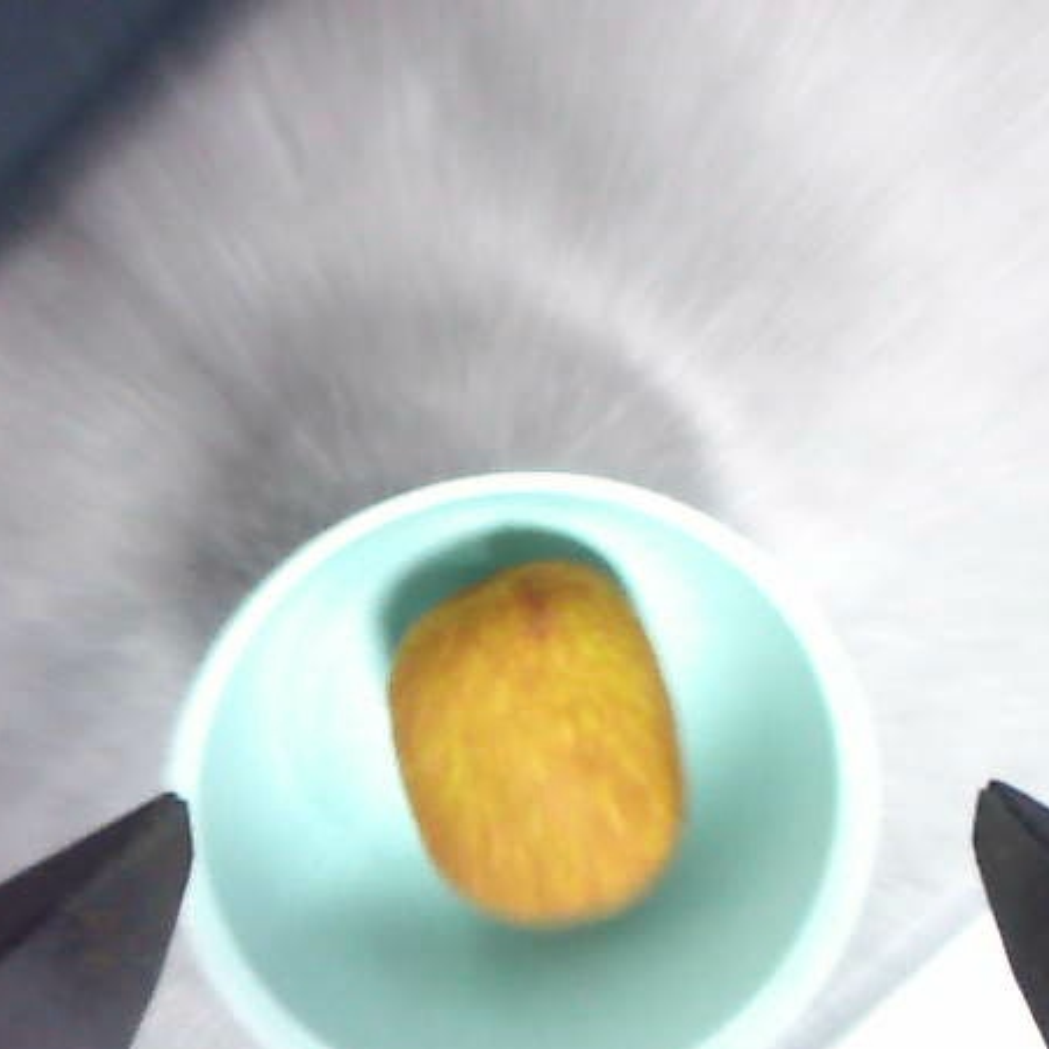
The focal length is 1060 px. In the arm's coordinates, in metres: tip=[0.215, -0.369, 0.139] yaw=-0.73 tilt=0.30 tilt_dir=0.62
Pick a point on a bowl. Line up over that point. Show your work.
Bowl: at (566, 1040)
Where the gripper would land: (567, 694)
Offset right in the image ≈ -0.001 m
Offset up in the image ≈ -0.072 m
Image right, in the arm's axes = (cos(yaw), sin(yaw)) = (cos(-0.73), sin(-0.73)) = (0.745, -0.667)
Image up, in the arm's axes = (-sin(yaw), cos(yaw)) = (0.667, 0.745)
Move = offset right × image right + offset up × image up = -0.001 × (0.745, -0.667) + (-0.072) × (0.667, 0.745) = (-0.049, -0.053) m
Target = tip + move = (0.215, -0.369) + (-0.049, -0.053) = (0.166, -0.422) m
Length of the move = √((-0.049)² + (-0.053)²) = 0.072 m
Lined up before moving (within 0.02 m)? 0.072 ≥ 0.02, so no
